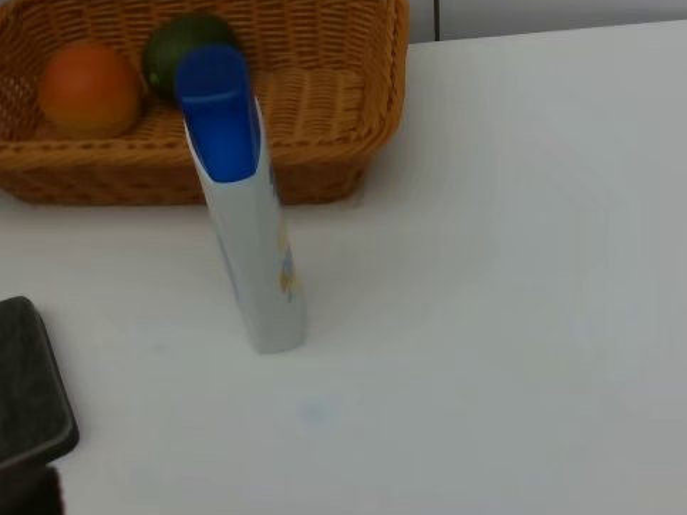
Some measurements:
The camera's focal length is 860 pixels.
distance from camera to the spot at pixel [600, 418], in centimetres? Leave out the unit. 42.2
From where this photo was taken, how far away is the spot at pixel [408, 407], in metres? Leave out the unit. 0.438
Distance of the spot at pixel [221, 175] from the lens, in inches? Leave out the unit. 14.6
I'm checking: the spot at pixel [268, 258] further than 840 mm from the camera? No
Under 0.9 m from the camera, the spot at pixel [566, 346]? Yes
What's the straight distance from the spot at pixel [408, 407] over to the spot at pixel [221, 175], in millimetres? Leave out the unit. 155
